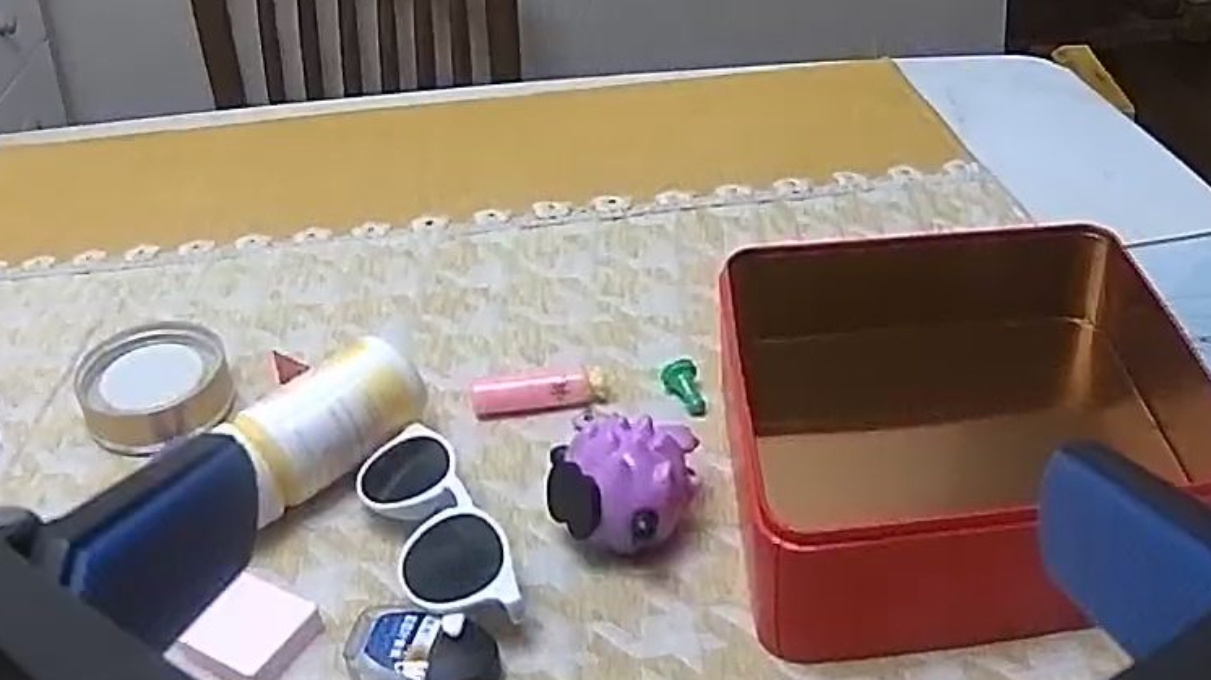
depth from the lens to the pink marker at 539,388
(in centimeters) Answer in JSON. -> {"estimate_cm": 52.9}
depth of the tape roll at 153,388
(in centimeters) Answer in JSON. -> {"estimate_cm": 52.2}
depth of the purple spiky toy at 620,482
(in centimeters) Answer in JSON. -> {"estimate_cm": 43.3}
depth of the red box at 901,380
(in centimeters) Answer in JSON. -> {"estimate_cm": 53.6}
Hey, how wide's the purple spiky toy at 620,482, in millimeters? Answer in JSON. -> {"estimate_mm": 55}
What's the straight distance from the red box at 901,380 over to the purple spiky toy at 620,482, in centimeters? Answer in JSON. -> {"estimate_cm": 16.3}
